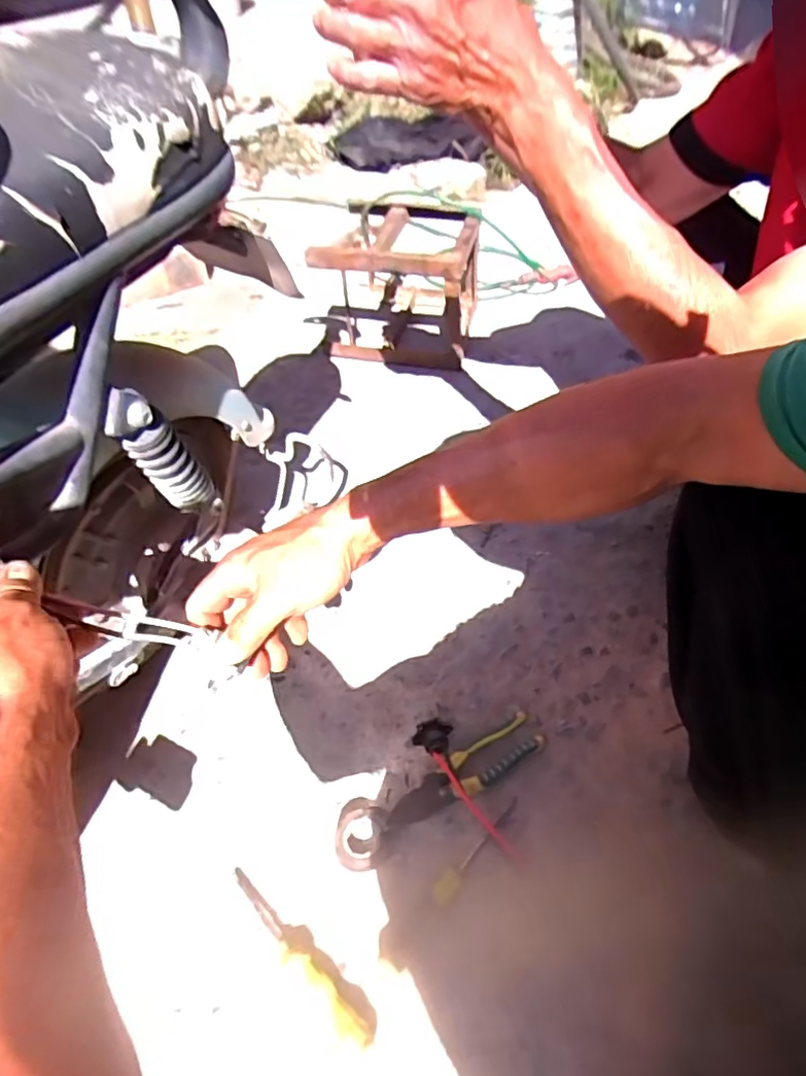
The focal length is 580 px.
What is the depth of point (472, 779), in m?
0.618
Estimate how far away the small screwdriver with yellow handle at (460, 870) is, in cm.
58.7
